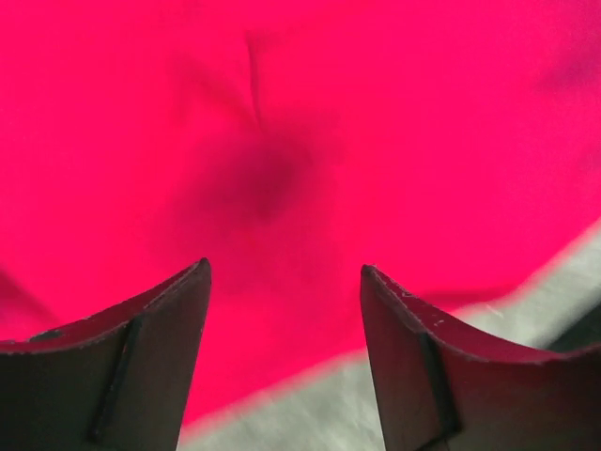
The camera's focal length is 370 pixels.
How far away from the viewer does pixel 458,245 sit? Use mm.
Somewhere near 324 mm.
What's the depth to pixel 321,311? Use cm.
That's 28.1 cm.
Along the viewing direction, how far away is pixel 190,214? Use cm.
The depth is 23.1 cm.
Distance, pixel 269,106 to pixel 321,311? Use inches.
The distance is about 6.0 in.
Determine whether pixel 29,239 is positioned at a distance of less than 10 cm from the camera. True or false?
False.
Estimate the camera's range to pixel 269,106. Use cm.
Its depth is about 24.2 cm.
